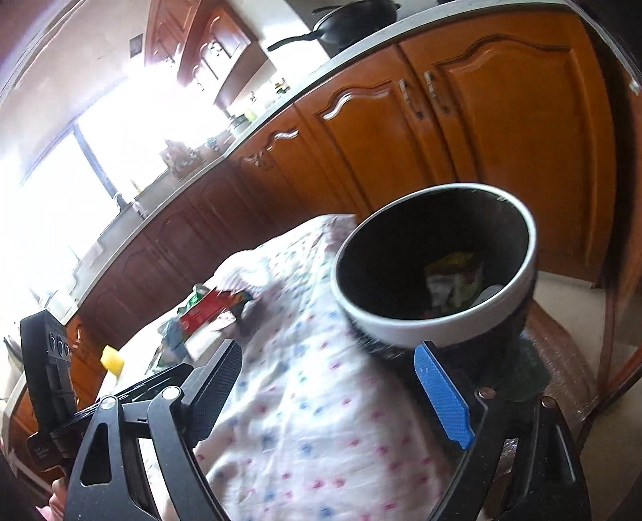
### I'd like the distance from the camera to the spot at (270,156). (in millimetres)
around 1020 millimetres

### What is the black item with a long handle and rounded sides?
It is a cooking pan.

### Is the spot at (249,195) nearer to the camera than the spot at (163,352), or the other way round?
the spot at (163,352)

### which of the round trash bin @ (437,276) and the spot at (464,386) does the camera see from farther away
the round trash bin @ (437,276)

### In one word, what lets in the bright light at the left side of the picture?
Window

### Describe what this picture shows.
A kitchen with brown wooden cabinets, a bin with a pale rim, a white cloth with small coloured marks, and black gripper parts in the foreground.

